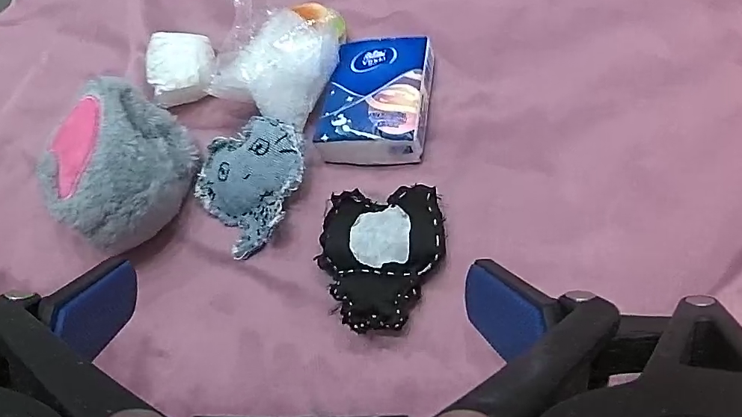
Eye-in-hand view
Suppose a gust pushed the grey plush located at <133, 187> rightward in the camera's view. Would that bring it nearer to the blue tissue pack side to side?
yes

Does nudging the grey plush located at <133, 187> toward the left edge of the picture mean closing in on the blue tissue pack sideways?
no

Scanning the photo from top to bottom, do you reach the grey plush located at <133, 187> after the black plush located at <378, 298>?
no

